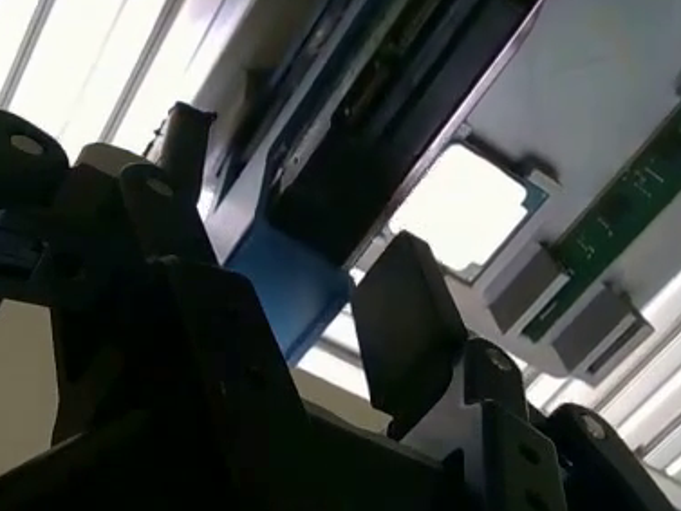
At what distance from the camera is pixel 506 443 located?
0.091 metres

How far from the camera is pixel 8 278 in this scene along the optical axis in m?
0.088

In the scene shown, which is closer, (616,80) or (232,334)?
(232,334)

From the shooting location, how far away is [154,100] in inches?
10.39

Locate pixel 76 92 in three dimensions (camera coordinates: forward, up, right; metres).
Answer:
(0.260, 0.062, -0.100)

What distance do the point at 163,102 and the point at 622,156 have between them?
17.7 centimetres

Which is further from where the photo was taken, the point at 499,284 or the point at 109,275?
the point at 499,284

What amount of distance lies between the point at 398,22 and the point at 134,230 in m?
0.053

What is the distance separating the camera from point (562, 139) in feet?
0.913

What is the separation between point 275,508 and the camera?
6.4 cm

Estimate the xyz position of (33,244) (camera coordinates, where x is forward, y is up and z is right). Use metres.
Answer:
(0.088, 0.001, -0.039)

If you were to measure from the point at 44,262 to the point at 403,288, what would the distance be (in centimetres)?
7.0

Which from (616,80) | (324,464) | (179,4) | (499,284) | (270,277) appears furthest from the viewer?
(499,284)

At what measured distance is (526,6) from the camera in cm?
11.0

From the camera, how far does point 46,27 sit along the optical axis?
24.7 cm

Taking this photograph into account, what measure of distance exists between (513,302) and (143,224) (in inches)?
8.71

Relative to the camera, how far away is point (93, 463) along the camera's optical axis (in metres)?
0.067

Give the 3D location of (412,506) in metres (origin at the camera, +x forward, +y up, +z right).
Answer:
(0.082, -0.028, 0.008)

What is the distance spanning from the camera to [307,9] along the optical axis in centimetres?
25.0

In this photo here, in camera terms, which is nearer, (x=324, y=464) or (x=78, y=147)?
(x=324, y=464)

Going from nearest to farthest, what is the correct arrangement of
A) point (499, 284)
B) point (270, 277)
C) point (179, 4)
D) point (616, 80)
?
point (270, 277)
point (179, 4)
point (616, 80)
point (499, 284)

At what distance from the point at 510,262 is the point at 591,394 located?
96 mm

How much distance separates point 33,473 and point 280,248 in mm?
64
